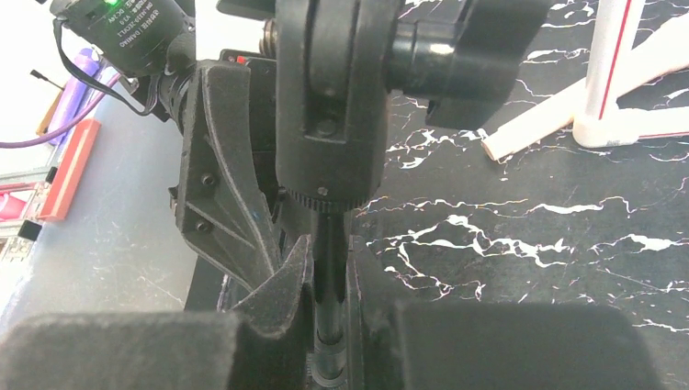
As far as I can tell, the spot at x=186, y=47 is 24 centimeters from the camera.
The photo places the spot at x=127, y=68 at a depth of 23 centimeters.
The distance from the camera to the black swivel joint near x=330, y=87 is 7 centimeters.
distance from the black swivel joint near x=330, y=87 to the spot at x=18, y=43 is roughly 259 centimeters
